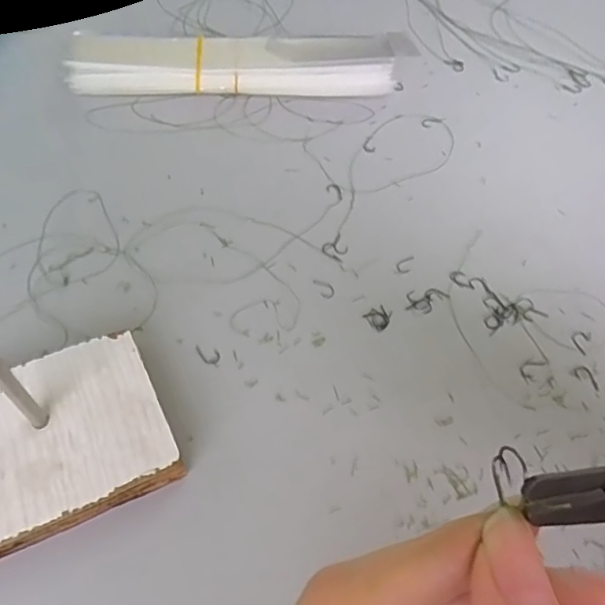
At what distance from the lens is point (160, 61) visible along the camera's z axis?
0.35m

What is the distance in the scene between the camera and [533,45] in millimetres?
413

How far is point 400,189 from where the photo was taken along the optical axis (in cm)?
32.9

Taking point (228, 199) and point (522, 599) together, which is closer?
point (522, 599)

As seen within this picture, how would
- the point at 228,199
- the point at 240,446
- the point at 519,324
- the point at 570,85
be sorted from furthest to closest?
the point at 570,85, the point at 228,199, the point at 519,324, the point at 240,446

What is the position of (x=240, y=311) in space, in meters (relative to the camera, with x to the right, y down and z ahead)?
(-0.031, 0.004, 0.276)

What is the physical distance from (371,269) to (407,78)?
16.5 cm

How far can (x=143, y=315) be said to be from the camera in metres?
0.27

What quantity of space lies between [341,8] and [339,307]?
0.27 m

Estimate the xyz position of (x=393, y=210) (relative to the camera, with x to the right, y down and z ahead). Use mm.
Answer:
(52, -53, 319)

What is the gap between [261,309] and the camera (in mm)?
278

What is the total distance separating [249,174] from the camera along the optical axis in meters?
0.33

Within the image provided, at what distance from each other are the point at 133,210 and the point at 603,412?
0.26 m

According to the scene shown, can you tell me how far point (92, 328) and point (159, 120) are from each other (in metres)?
0.15

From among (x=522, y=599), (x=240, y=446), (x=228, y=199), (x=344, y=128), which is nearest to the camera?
(x=522, y=599)

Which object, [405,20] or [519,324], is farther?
[405,20]

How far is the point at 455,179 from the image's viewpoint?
0.34 meters

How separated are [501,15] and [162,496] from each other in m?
0.42

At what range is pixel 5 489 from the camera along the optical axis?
0.21 metres

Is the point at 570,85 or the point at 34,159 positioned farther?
the point at 570,85

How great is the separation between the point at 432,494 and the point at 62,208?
0.794 ft

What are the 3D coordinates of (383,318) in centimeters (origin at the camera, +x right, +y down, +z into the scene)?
(4.1, 0.8, 27.9)

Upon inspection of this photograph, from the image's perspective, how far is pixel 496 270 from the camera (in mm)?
297
